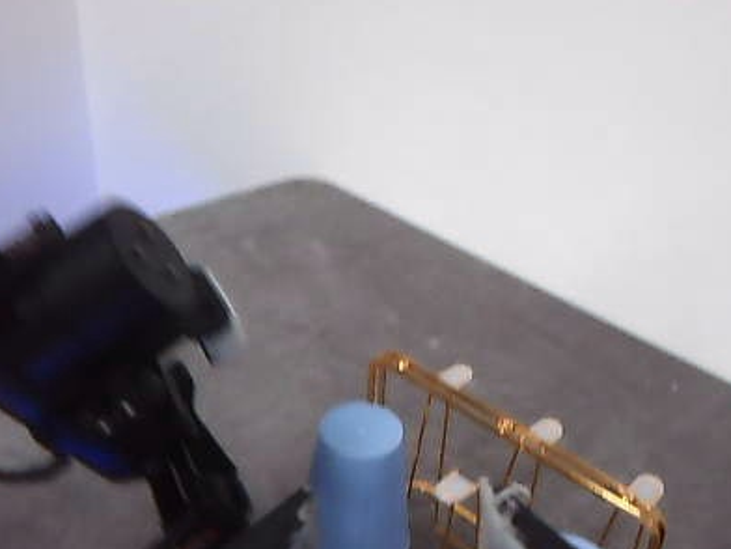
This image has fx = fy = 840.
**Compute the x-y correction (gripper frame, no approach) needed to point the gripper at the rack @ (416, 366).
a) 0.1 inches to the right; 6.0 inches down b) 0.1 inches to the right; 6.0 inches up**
a) 0.1 inches to the right; 6.0 inches down

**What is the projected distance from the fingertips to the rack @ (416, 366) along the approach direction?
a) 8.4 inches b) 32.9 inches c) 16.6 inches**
c) 16.6 inches

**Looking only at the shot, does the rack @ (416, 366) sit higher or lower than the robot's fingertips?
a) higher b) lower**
a) higher

